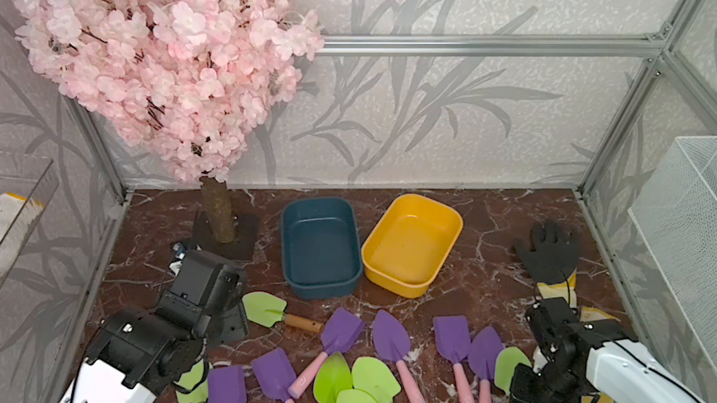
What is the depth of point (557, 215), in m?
1.183
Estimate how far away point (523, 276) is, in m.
1.064
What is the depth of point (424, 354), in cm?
95.1
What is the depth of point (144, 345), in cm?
46.4
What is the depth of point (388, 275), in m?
0.984
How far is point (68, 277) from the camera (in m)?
1.058
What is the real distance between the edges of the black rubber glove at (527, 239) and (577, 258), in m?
0.113
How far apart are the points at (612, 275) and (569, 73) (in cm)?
45.1
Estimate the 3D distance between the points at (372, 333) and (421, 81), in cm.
54.3
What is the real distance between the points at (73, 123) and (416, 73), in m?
0.751
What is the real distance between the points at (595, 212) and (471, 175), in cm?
32.4
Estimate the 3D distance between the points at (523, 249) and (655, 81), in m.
0.431
